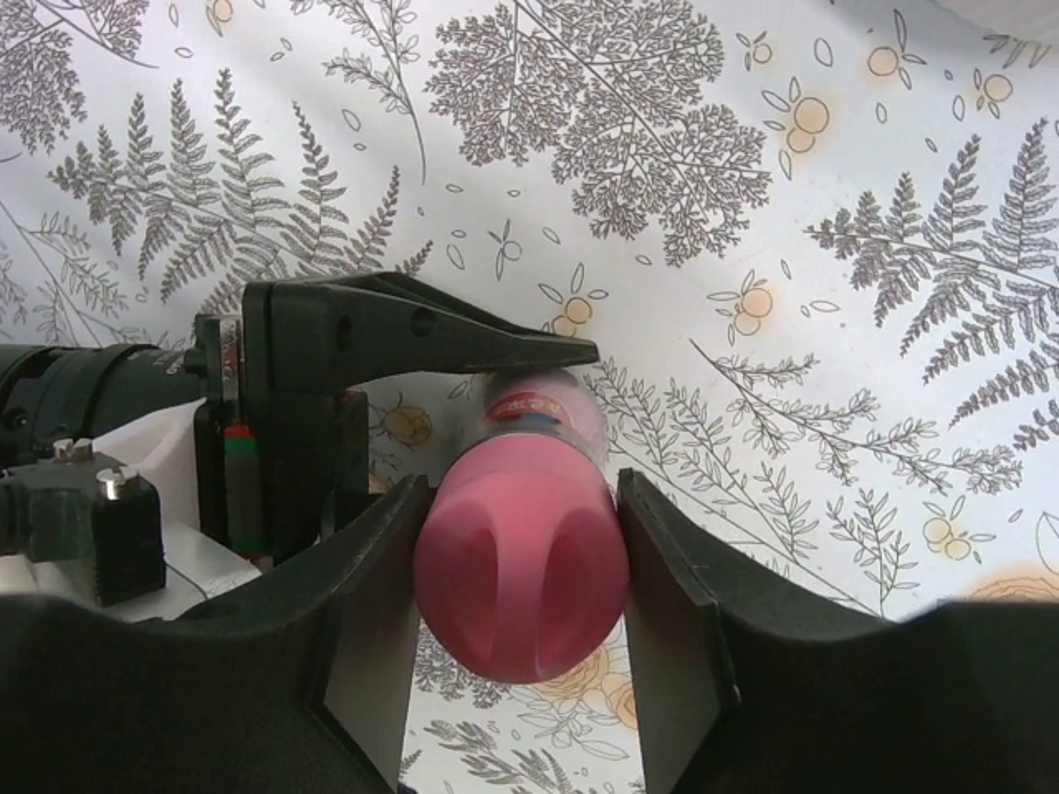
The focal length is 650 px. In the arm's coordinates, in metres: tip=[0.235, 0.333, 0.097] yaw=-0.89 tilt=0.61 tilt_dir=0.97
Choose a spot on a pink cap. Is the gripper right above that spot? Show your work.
Pink cap: pixel (520, 571)
Spot straight below the gripper: (524, 487)
Offset right in the picture ≈ 0.007 m
Offset up in the picture ≈ -0.001 m
Picture right, in the arm's axes = (cos(yaw), sin(yaw)) = (cos(-0.89), sin(-0.89)) = (0.629, -0.777)
Picture up, in the arm's axes = (-sin(yaw), cos(yaw)) = (0.777, 0.629)
Move = offset right * picture right + offset up * picture up = 0.007 * (0.629, -0.777) + (-0.001) * (0.777, 0.629) = (0.004, -0.006) m
New position = tip + move = (0.235, 0.333) + (0.004, -0.006) = (0.239, 0.327) m
Distance to move = sqrt(0.004^2 + (-0.006)^2) = 0.007 m
Lined up (within 0.02 m)? 0.007 < 0.02, so yes
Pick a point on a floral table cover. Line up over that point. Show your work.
Floral table cover: pixel (785, 202)
Spot straight below the gripper: (524, 487)
Offset right in the picture ≈ 0.067 m
Offset up in the picture ≈ 0.064 m
Picture right, in the arm's axes = (cos(yaw), sin(yaw)) = (cos(-0.89), sin(-0.89)) = (0.629, -0.777)
Picture up, in the arm's axes = (-sin(yaw), cos(yaw)) = (0.777, 0.629)
Move = offset right * picture right + offset up * picture up = 0.067 * (0.629, -0.777) + 0.064 * (0.777, 0.629) = (0.092, -0.012) m
New position = tip + move = (0.235, 0.333) + (0.092, -0.012) = (0.327, 0.321) m
Distance to move = sqrt(0.092^2 + (-0.012)^2) = 0.093 m
Lined up before moving (within 0.02 m)? 0.093 >= 0.02, so no
